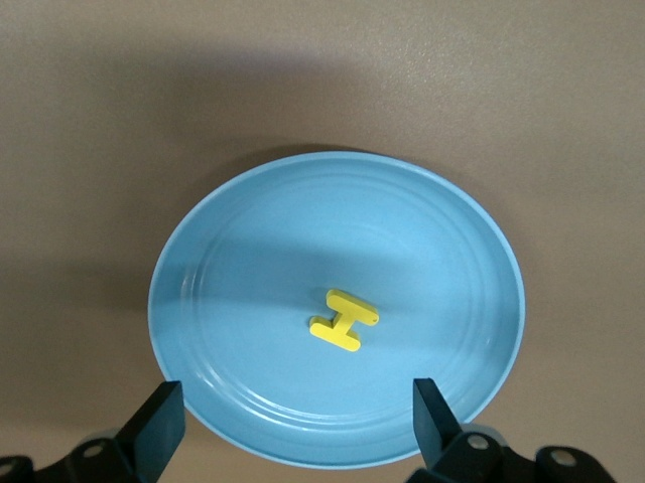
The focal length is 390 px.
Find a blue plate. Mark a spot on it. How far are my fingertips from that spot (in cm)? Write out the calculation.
Where the fingertips would meet: pixel (299, 384), depth ~ 16.4 cm
Blue plate: pixel (370, 226), depth ~ 20.3 cm
Ahead = object depth - fingertip depth = 20.3 - 16.4 = 3.9 cm
Right of the fingertips ~ 3.4 cm
Down from the fingertips ~ -6.8 cm
Straight-line distance = sqrt(ahead**2 + right**2 + down**2) = sqrt(3.9**2 + 3.4**2 + (-6.8)**2) = 8.5 cm
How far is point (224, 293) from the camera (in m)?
0.217
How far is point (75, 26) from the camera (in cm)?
17.2
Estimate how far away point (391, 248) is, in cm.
20.8
